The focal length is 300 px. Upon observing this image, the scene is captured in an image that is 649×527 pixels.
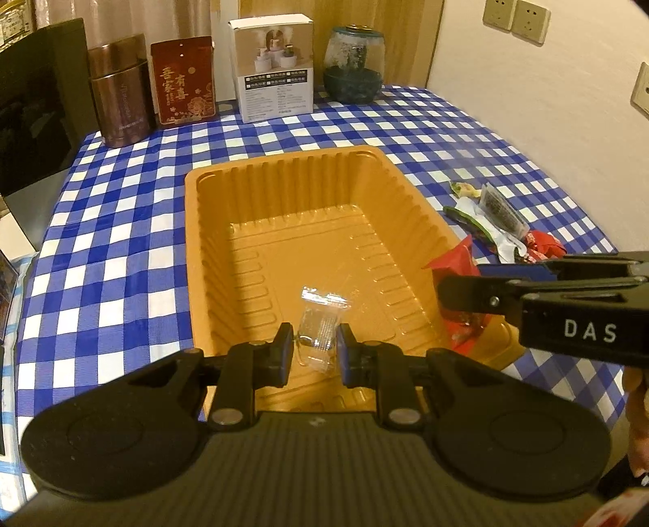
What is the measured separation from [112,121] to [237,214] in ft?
1.096

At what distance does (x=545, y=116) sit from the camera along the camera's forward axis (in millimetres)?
429

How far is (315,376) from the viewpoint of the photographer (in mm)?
220

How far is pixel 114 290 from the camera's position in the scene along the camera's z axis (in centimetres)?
25.2

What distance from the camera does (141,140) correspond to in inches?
17.58

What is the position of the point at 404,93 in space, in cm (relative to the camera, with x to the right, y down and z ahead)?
(21.9, -40.5, 65.4)

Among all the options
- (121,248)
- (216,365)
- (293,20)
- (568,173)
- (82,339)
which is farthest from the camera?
(568,173)

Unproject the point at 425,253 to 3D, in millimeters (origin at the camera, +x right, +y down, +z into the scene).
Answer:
(99, -3, 263)

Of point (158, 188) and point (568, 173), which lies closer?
point (158, 188)

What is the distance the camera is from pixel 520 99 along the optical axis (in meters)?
0.469

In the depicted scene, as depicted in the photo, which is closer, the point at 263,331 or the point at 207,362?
the point at 207,362

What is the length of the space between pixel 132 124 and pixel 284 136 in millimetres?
275

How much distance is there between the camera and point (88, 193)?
34.5 centimetres

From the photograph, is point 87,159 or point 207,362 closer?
point 207,362

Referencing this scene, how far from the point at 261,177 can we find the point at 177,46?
31.8 cm

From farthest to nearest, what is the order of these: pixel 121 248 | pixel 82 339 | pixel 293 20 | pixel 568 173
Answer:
pixel 568 173 → pixel 293 20 → pixel 121 248 → pixel 82 339

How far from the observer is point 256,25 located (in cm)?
37.0

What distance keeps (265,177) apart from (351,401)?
230 mm

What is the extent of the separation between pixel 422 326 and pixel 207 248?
0.640 feet

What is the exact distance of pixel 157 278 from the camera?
26.8 centimetres

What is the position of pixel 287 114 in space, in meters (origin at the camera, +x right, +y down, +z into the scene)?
(-0.054, -0.261, 0.512)

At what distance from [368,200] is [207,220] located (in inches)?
7.00

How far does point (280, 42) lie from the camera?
0.401 m
